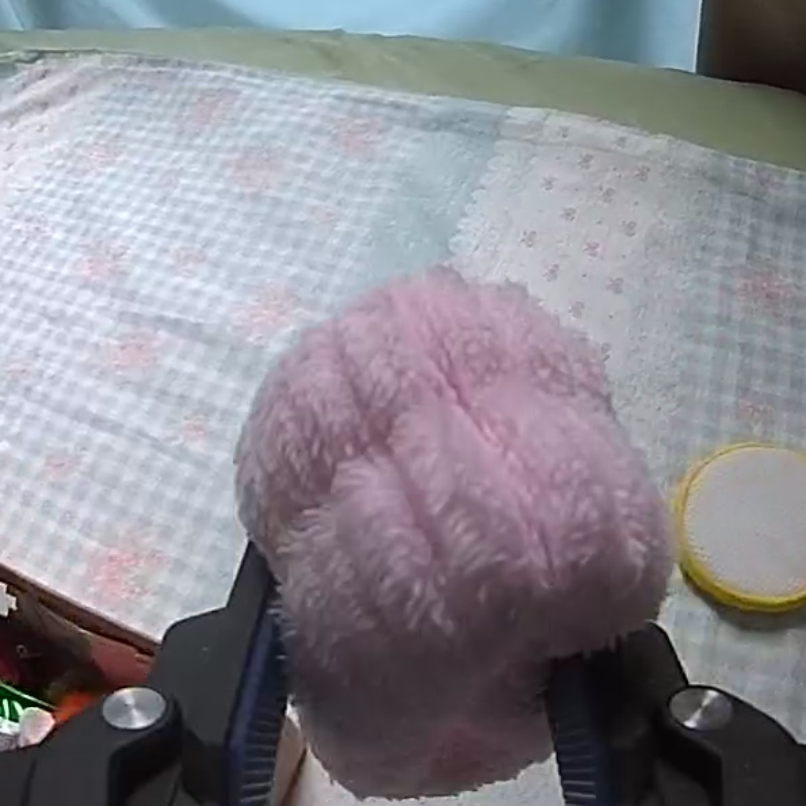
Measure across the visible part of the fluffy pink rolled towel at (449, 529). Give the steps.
Actual size ≈ 4.6 cm
Endpoints: (276, 581), (646, 471)
Size in pixels = sqrt((646 - 276)^2 + (581 - 471)^2) = 386 px
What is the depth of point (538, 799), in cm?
37.1
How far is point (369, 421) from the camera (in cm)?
9.9
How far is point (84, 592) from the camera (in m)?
0.472
